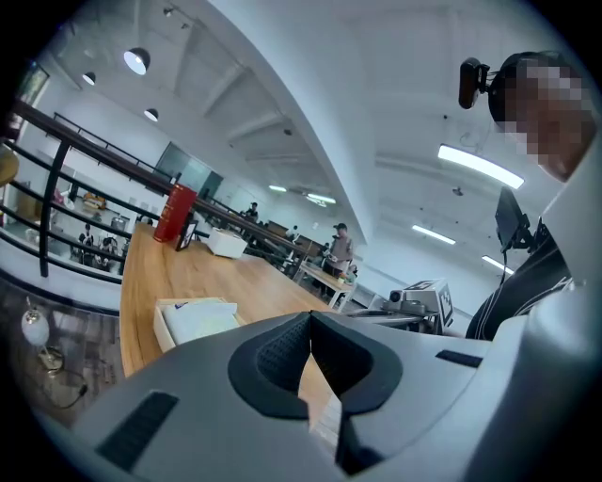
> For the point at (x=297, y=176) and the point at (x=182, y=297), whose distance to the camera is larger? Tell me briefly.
The point at (x=297, y=176), I'd say.
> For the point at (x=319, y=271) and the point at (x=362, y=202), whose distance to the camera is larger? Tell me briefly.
The point at (x=362, y=202), I'd say.
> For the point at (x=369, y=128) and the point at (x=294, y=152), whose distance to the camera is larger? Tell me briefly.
The point at (x=294, y=152), I'd say.
